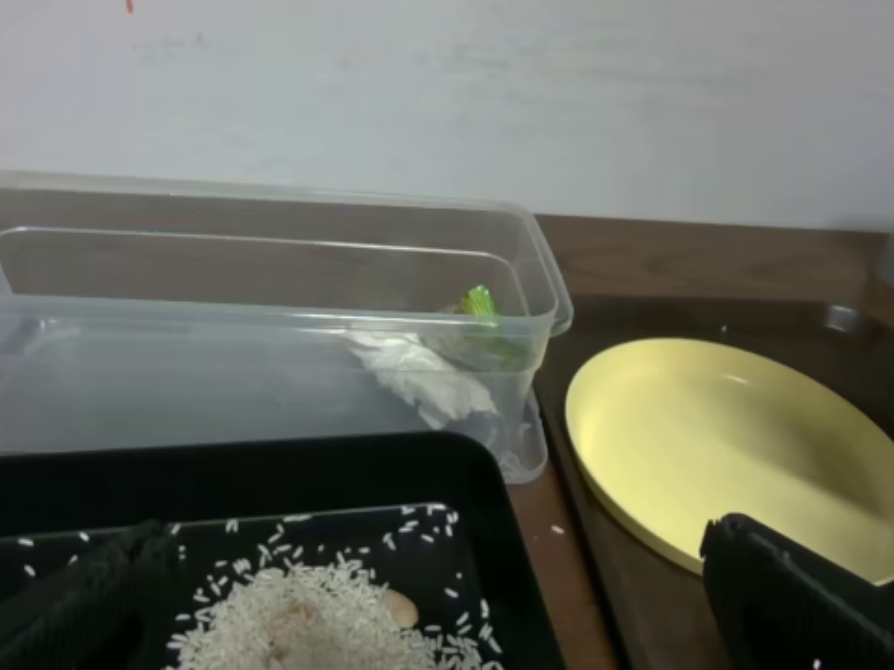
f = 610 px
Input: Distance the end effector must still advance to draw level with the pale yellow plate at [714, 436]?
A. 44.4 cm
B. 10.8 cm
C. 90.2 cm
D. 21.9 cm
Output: D
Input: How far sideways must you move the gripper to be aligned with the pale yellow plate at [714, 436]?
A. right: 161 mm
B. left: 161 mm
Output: A
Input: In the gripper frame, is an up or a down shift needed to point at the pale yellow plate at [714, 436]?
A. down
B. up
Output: A
